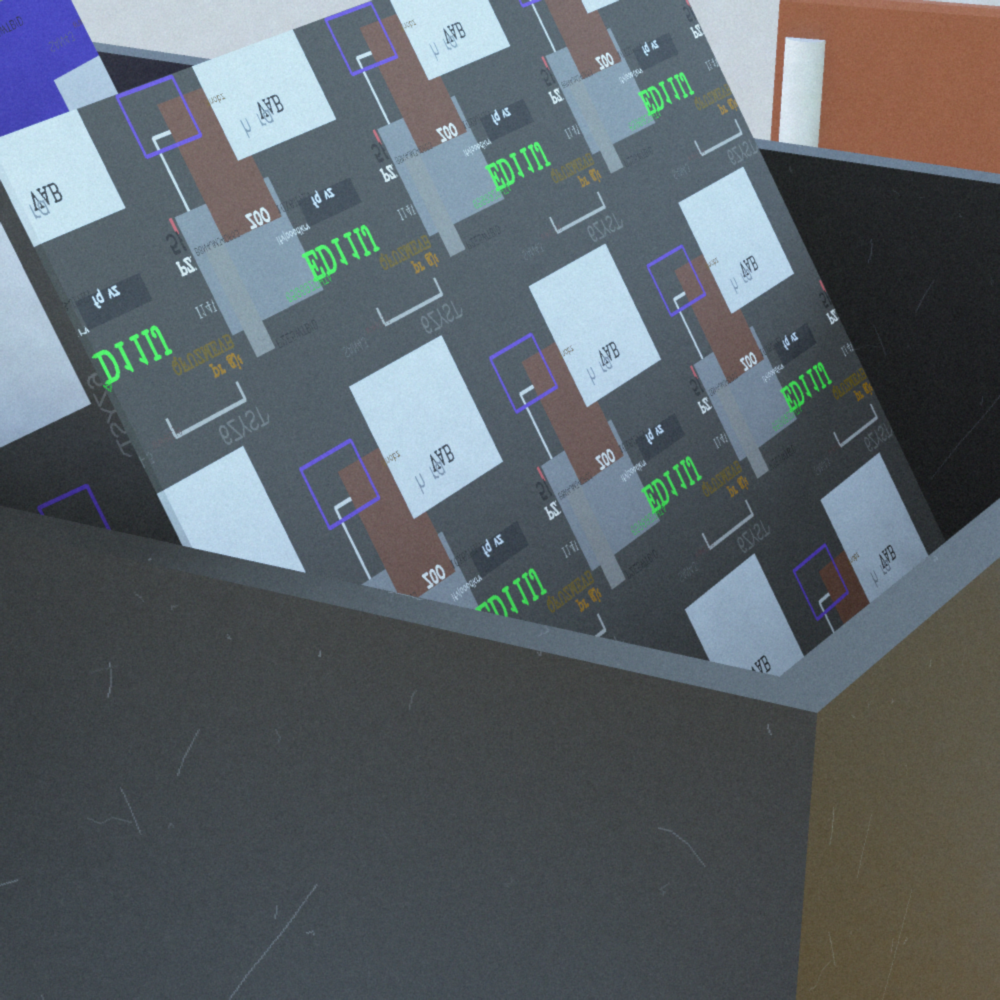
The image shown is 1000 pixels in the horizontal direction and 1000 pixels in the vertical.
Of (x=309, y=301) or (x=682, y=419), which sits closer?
(x=309, y=301)

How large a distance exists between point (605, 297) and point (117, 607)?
0.554 ft

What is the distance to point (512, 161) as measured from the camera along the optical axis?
595 mm

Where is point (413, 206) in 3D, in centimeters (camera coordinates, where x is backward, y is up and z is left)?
(-56.5, 5.0, 1.5)

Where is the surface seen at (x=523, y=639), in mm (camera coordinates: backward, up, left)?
(-436, -18, -3)

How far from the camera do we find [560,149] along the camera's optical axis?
610 mm

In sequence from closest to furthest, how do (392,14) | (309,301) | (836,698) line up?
(836,698), (309,301), (392,14)

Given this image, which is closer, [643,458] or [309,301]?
[309,301]

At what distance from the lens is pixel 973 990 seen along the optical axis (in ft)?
1.647

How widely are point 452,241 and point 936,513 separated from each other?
7.42 inches

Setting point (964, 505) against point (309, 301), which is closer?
point (309, 301)

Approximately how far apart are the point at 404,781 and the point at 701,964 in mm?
47

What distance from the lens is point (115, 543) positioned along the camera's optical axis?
465 millimetres

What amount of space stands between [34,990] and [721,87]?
0.263 metres

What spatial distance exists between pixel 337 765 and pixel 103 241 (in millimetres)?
94

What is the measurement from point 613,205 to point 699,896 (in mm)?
216

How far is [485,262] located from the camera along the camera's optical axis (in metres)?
0.577

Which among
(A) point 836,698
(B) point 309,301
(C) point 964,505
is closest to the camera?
(A) point 836,698

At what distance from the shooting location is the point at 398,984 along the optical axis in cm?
45.7

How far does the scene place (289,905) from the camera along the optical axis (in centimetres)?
46.2

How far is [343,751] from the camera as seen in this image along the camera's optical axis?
451 millimetres

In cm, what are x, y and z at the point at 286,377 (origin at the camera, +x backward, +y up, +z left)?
(-52.0, 1.9, 3.3)

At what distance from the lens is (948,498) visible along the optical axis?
0.720m
